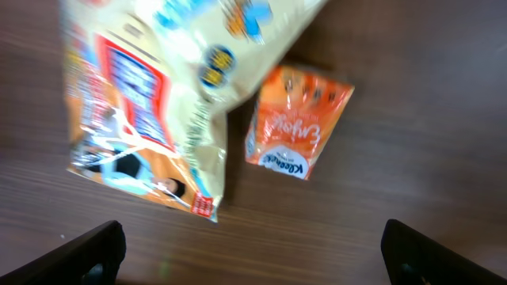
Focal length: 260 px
(1) Determine the left-right offset of the orange packet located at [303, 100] from the fingertips. Measure in cm.
Solution: Right 3.0 centimetres.
(2) How far in the gripper's pointing direction does the orange packet lie beyond the fingertips? Measure in cm.
Solution: 7.7 centimetres.
(3) The orange packet relative to the end effector axis, up/down, as seen from the wrist camera? Measure in cm.
Solution: Up 2.8 centimetres.
